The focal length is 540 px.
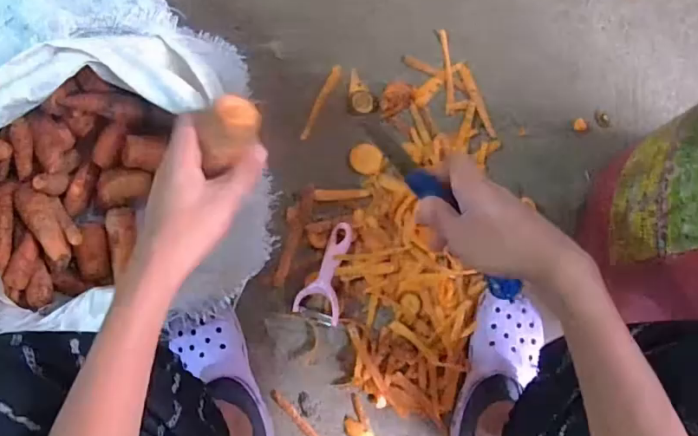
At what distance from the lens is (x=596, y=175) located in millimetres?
738

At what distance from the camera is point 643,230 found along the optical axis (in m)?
0.514

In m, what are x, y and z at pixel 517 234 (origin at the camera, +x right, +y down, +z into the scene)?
(0.109, 0.008, 0.335)

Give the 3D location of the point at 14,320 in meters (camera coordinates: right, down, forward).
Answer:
(-0.428, 0.116, 0.578)

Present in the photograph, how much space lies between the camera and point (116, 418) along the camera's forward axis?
0.282 m

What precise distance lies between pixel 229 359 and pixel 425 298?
27.2 cm

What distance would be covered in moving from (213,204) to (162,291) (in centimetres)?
7.2

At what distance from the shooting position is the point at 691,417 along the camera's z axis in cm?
28.5

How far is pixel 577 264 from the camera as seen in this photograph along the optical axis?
1.034ft

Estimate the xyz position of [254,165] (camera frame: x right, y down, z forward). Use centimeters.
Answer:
(-6.8, -3.9, 38.4)

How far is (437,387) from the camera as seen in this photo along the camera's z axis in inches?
27.54

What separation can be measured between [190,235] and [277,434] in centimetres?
45.7

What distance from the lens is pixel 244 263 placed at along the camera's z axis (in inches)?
26.30

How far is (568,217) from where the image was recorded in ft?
2.416

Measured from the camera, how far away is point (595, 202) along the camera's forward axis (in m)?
0.721
